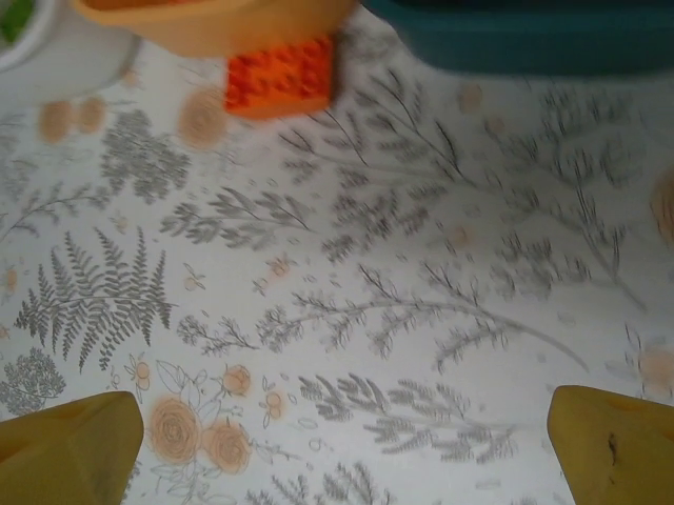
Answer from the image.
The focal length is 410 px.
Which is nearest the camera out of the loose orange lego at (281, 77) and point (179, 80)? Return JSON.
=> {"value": "loose orange lego at (281, 77)"}
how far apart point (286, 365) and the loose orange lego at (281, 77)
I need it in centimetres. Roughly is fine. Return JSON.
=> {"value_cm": 15}
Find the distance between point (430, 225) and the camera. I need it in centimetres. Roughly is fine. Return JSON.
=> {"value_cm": 20}
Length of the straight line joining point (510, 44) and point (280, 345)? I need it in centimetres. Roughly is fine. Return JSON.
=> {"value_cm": 18}
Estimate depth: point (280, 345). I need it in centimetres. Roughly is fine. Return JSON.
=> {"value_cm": 23}
